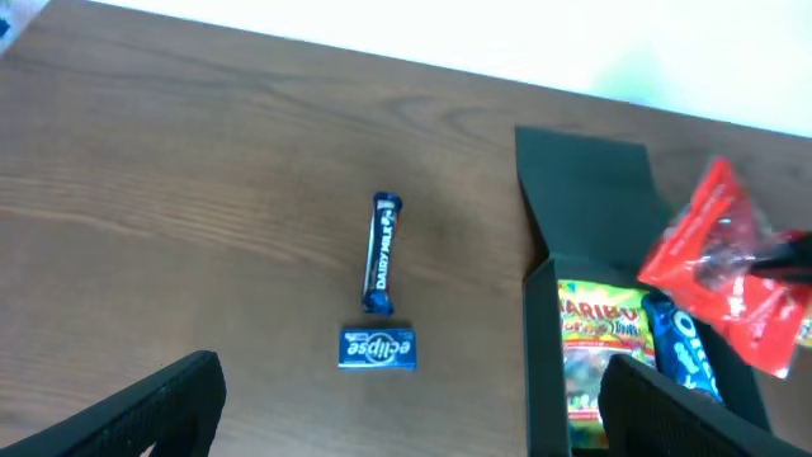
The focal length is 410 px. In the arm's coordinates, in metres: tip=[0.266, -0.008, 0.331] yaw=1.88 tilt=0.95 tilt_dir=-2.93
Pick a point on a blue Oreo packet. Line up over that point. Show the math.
Blue Oreo packet: pixel (373, 348)
Where the gripper would land: (359, 430)
Gap right in the image ≈ 0.008 m
Gap up in the image ≈ 0.074 m
Image right, in the arm's axes = (cos(yaw), sin(yaw)) = (cos(1.88), sin(1.88)) = (-0.304, 0.953)
Image up, in the arm's axes = (-sin(yaw), cos(yaw)) = (-0.953, -0.304)
Move = gap right · image right + gap up · image up = 0.008 · (-0.304, 0.953) + 0.074 · (-0.953, -0.304) = (-0.073, -0.015) m
Goal = tip + move = (0.266, -0.008) + (-0.073, -0.015) = (0.193, -0.023) m
Length of the move = √((-0.073)² + (-0.015)²) = 0.075 m
Lined up before the move (within 0.02 m)? 0.075 ≥ 0.02, so no
